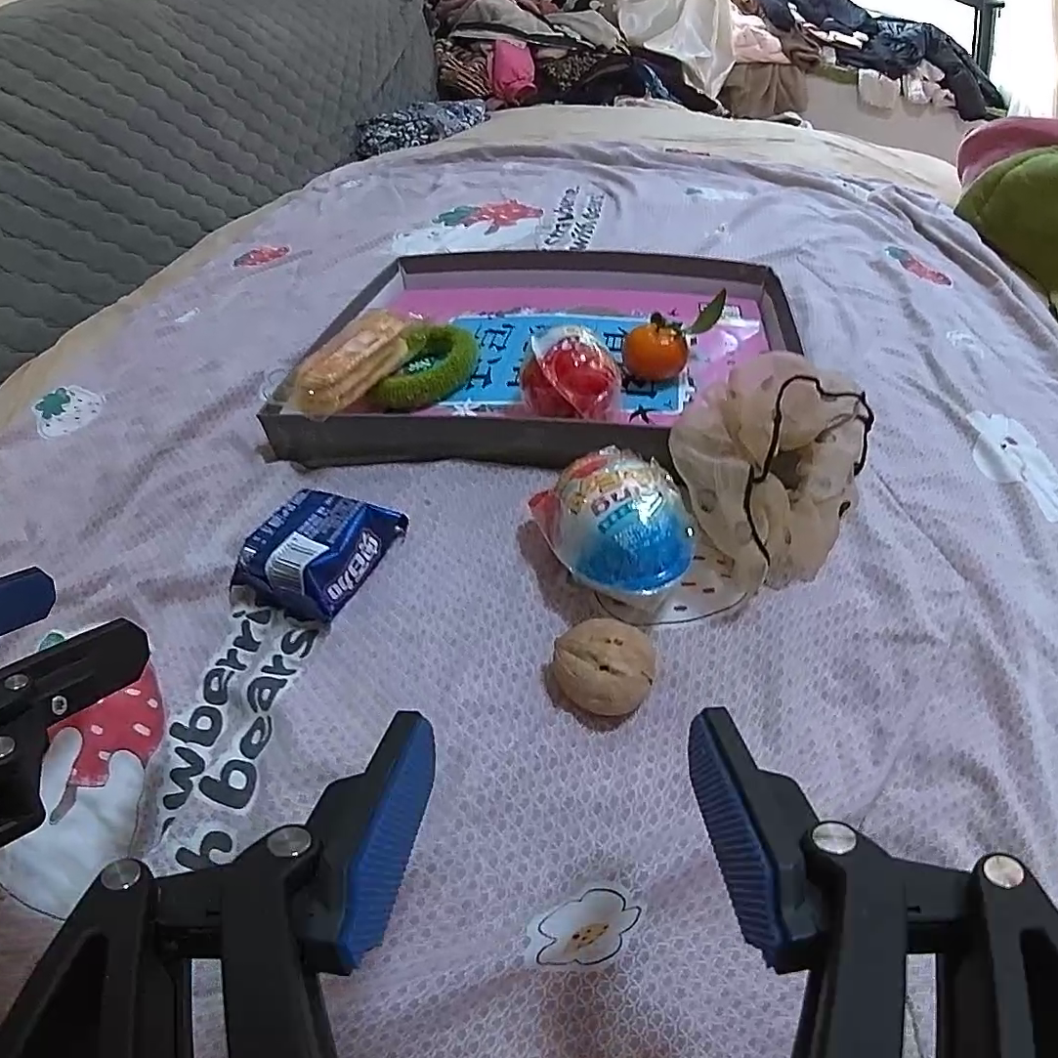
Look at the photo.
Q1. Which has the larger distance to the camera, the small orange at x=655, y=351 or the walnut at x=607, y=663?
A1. small orange

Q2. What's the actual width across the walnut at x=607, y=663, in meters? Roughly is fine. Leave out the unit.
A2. 0.03

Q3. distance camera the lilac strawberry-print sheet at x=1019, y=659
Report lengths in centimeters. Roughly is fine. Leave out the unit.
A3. 20

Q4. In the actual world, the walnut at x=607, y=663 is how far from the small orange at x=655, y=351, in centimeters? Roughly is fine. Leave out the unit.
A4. 21

